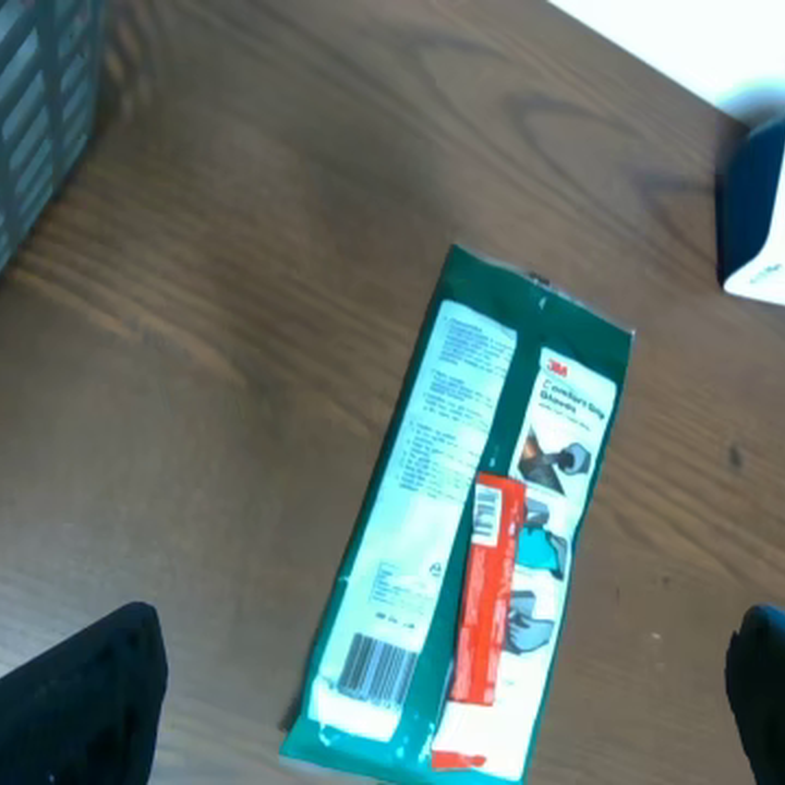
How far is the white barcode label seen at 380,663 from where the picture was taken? Depth: 0.367 metres.
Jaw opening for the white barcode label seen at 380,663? Looks like 0.036 metres.
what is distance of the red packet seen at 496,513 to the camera Maybe 0.404 metres.
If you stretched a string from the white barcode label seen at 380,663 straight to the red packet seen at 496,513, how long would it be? Around 0.102 metres.
